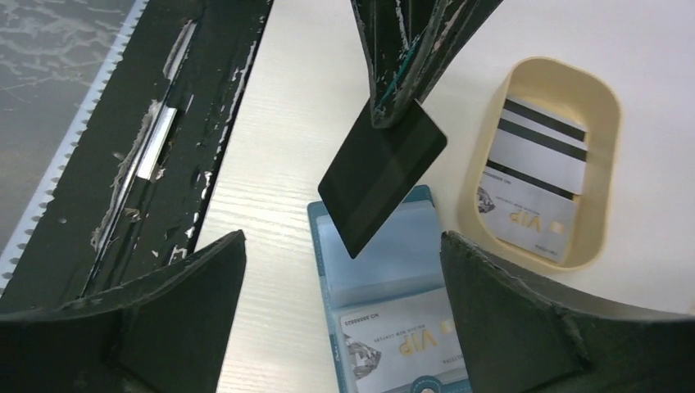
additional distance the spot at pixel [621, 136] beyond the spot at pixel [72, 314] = 28.0 centimeters
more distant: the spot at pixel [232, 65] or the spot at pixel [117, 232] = the spot at pixel [232, 65]
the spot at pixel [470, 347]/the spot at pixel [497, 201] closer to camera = the spot at pixel [470, 347]
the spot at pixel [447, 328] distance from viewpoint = 25.4 centimeters
